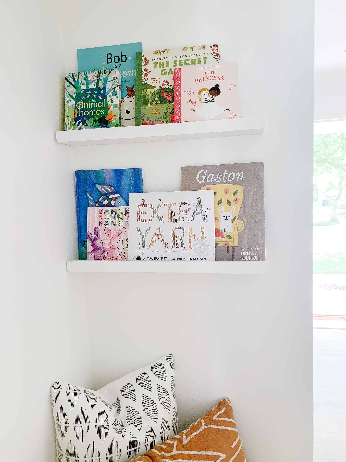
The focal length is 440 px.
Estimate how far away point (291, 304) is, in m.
1.327
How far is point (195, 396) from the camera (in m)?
1.416
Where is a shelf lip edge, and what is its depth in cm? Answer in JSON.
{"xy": [163, 132], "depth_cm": 127.9}
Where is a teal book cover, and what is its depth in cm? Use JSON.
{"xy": [119, 64], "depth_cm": 137.3}
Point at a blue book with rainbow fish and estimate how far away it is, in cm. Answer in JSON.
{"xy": [103, 194], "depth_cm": 139.1}
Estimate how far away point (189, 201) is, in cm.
132.6
